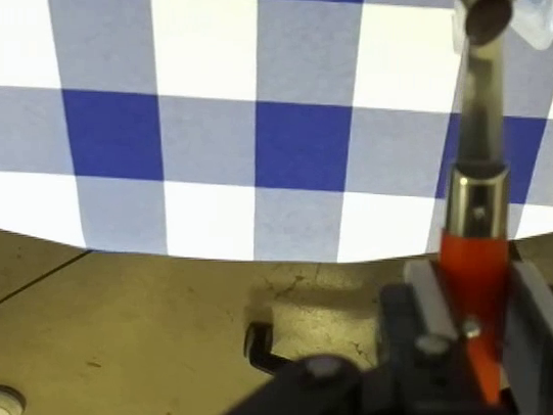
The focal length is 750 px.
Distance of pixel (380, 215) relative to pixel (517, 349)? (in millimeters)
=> 202
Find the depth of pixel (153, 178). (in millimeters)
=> 346
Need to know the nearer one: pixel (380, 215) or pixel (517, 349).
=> pixel (517, 349)
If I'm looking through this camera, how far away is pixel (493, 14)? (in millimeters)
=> 146
